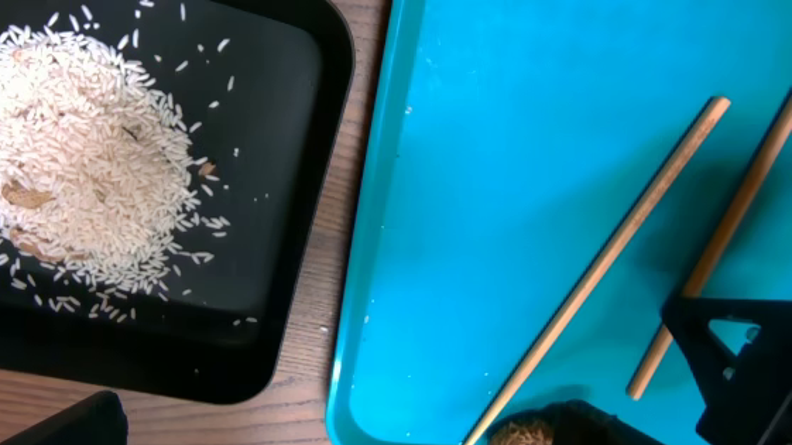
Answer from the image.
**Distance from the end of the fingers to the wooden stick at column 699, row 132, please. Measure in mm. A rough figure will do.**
about 245 mm

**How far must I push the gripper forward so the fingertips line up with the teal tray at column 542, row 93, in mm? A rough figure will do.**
about 163 mm

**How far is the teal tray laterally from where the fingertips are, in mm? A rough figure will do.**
right by 98 mm

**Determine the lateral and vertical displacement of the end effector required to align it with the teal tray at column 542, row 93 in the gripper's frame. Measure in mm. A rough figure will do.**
right by 98 mm / up by 45 mm

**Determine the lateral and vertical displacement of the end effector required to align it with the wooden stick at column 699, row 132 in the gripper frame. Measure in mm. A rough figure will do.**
right by 181 mm / up by 27 mm

